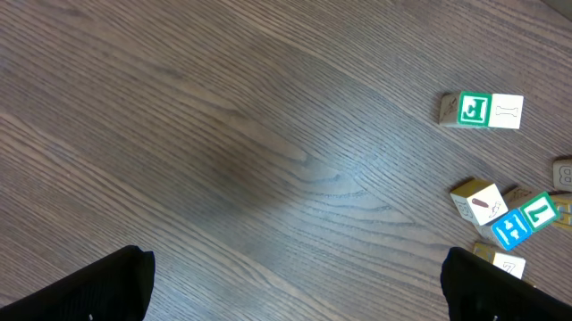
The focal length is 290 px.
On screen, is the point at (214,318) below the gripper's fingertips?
yes
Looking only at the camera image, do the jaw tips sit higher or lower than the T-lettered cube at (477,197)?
lower
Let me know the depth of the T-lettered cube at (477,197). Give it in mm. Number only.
270
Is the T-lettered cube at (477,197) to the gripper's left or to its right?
right
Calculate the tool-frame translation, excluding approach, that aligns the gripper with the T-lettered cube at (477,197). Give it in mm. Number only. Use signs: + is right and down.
[179, 77]
